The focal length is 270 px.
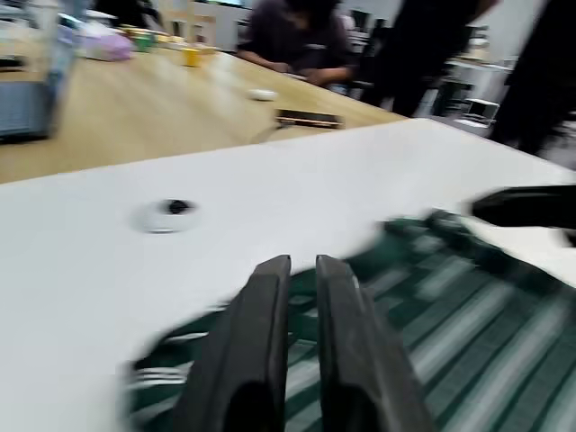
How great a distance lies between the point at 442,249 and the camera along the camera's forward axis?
25.8cm

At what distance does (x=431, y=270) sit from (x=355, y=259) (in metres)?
0.065

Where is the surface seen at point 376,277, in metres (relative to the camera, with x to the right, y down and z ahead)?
(0.067, 0.036, 0.220)

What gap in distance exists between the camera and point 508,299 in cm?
22.2

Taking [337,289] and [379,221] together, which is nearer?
[337,289]

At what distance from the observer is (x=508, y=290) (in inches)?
9.01

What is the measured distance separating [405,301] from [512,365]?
7.5 cm

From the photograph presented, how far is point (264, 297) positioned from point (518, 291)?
256mm

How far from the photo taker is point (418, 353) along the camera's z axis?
17.6 cm

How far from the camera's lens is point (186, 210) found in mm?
268

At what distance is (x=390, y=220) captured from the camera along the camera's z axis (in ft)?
0.966

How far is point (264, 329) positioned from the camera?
0.061m

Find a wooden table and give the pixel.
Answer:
[109, 118]

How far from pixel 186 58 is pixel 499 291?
0.944m

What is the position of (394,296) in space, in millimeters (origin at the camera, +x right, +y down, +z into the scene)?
(77, 48, 208)

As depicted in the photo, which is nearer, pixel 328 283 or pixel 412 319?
pixel 328 283

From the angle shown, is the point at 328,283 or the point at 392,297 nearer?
the point at 328,283

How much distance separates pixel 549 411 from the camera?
0.156m
